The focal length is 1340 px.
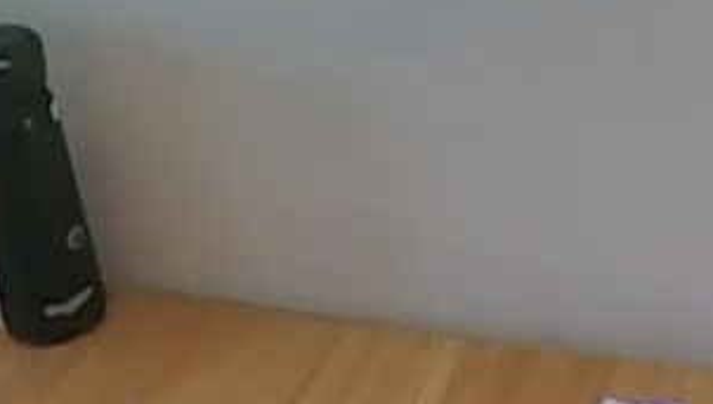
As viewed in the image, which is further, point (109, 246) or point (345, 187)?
point (109, 246)

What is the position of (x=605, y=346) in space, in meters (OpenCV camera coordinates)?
(0.132, 0.076, 0.715)

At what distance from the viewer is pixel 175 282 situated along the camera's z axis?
0.82 metres

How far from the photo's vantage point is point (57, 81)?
78.7cm

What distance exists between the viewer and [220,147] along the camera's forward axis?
75.8 cm

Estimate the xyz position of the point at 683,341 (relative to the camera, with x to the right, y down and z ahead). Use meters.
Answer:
(0.168, 0.072, 0.695)

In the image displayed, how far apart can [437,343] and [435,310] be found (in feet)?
0.09

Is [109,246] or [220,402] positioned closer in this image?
[220,402]

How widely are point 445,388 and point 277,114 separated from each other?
171mm

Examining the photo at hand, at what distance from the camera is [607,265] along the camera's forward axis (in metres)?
0.68

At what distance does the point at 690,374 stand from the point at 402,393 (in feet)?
0.48

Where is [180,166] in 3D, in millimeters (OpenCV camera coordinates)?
(-103, -21, 782)

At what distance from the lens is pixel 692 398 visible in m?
0.67

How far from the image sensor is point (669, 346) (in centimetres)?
70.1

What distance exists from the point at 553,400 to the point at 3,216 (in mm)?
327

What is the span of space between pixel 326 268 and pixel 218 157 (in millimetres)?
89

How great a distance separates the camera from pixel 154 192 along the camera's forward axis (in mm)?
804

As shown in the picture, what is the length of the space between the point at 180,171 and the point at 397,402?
0.19 meters

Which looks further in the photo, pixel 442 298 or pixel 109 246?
pixel 109 246

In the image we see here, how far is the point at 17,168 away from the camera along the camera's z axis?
30.07 inches

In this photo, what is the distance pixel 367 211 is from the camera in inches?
28.81
